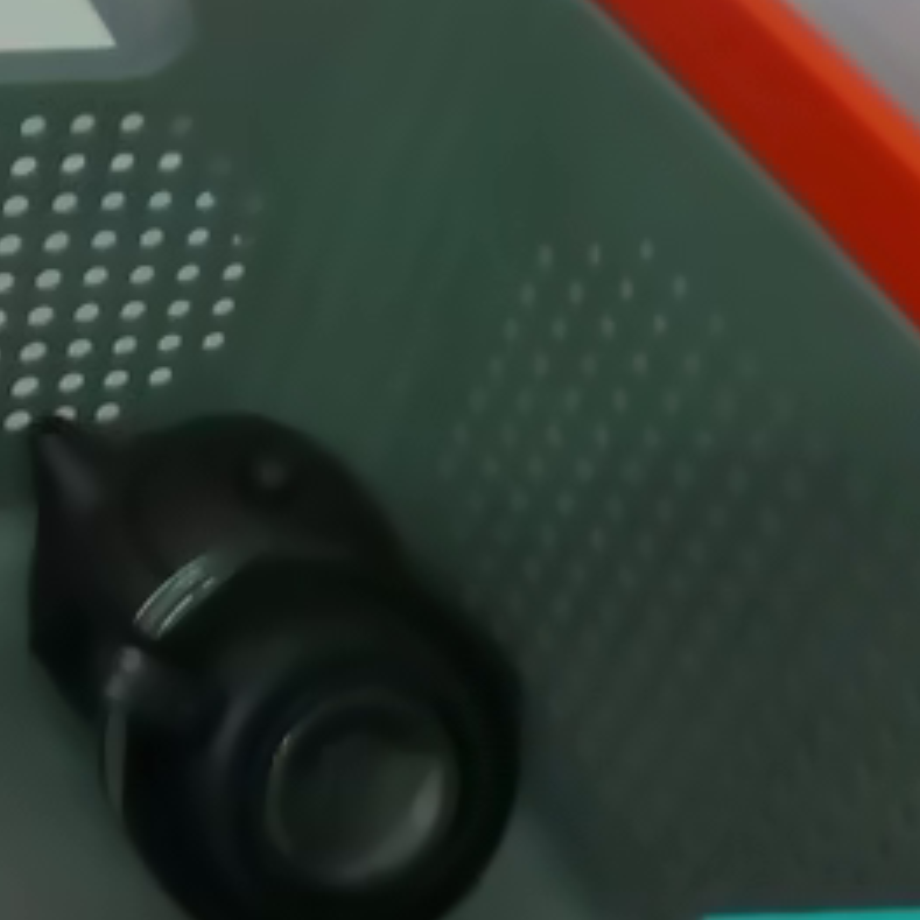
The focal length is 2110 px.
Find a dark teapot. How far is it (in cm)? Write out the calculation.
Pixel: (267, 694)
Edge pixels: (103, 745), (424, 581)
Apparent span = √((424 − 103)² + (745 − 581)²) = 360 px
Physical span ≈ 6.8 cm
Distance = focal length × physical span / apparent span = 2110 × 6.8 / 360 = 39.9 cm
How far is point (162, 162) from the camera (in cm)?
42.2
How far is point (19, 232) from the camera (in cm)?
41.8
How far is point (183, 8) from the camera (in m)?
0.404
